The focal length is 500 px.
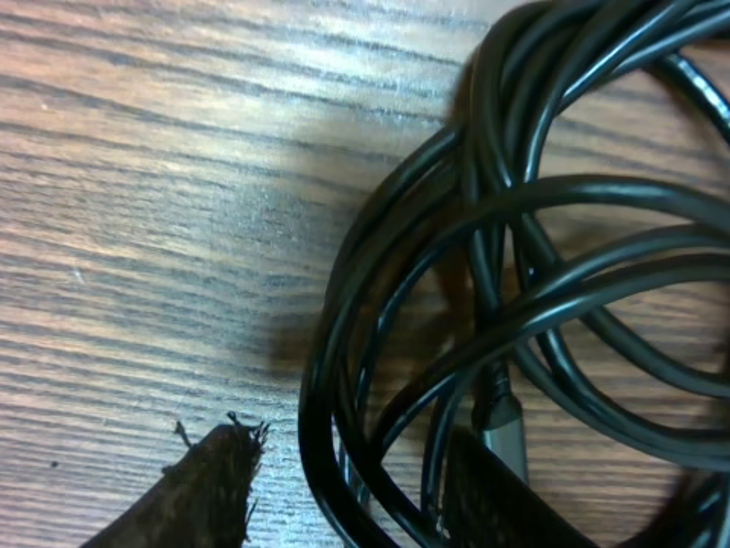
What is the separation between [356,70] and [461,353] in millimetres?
62

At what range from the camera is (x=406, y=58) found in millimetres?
104

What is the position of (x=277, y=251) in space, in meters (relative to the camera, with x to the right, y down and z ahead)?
(-0.020, -0.005, 0.111)

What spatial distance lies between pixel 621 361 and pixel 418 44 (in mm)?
85

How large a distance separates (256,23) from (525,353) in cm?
8.6

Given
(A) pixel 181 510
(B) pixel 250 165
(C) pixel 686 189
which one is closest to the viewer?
(A) pixel 181 510

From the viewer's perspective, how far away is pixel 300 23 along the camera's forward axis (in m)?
0.10

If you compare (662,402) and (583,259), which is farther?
(662,402)

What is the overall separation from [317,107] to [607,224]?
0.07 meters

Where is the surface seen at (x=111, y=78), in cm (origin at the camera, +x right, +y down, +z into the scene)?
(-5.4, -4.2, 10.3)

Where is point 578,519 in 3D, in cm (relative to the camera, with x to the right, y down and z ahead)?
(5.4, 6.2, 12.5)

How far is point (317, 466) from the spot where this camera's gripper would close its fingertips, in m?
0.01

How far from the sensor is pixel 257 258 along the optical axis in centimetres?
11.1

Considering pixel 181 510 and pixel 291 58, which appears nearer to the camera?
pixel 181 510

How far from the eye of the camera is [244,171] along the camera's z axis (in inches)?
4.22

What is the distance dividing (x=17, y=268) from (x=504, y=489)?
0.11 metres

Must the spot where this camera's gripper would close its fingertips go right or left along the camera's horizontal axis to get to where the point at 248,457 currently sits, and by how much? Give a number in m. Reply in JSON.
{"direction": "left", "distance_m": 0.018}

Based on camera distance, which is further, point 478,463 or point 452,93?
point 452,93

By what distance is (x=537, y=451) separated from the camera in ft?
0.40

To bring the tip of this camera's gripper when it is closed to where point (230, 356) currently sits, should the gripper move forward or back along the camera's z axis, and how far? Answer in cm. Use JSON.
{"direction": "forward", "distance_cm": 2.0}

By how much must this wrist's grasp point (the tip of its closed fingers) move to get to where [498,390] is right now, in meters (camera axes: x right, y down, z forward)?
(0.030, -0.011, 0.006)

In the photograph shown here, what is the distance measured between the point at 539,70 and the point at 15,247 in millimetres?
117

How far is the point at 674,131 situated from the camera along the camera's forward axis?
108mm

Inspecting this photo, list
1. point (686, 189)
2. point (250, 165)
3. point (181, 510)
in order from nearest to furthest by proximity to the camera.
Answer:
point (181, 510) < point (686, 189) < point (250, 165)

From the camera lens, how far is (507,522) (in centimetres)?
6.2

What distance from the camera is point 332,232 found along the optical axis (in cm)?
11.0

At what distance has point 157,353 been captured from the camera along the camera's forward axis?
0.375ft
